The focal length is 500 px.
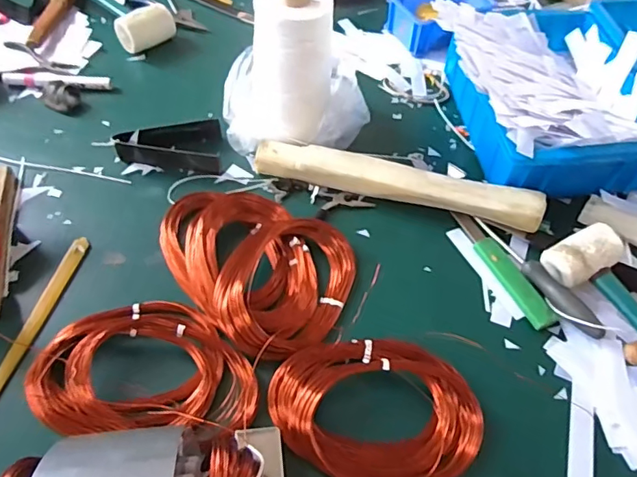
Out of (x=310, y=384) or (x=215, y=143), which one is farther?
(x=215, y=143)

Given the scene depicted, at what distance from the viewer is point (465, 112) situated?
0.693m

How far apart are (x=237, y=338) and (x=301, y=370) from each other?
7.3 cm

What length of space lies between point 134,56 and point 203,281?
41.3 cm

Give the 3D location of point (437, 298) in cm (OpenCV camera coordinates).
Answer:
(12.9, 6.6, 54.0)

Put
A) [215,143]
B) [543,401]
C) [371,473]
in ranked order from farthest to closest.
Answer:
[215,143] → [543,401] → [371,473]

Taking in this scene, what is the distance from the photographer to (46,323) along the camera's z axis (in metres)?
0.488

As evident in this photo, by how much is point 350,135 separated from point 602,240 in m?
0.317

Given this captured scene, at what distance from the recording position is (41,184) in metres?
0.602

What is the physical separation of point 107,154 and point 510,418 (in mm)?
548

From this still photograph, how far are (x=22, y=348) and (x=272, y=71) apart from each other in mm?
394

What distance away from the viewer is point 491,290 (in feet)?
1.785

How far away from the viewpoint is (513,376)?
483mm

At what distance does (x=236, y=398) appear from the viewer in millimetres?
444

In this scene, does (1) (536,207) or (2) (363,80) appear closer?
(1) (536,207)

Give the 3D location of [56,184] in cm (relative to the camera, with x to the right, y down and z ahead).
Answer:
(-31.0, -6.2, 60.5)

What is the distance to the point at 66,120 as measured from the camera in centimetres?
68.2

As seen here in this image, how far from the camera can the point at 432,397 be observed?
441 millimetres

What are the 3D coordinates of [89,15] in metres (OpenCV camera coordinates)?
(-0.359, -0.344, 0.827)

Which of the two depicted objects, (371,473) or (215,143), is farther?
(215,143)

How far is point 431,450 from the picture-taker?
42.3 centimetres

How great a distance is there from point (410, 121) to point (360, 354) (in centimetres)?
36.7

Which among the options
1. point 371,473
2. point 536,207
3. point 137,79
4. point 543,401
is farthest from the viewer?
point 137,79
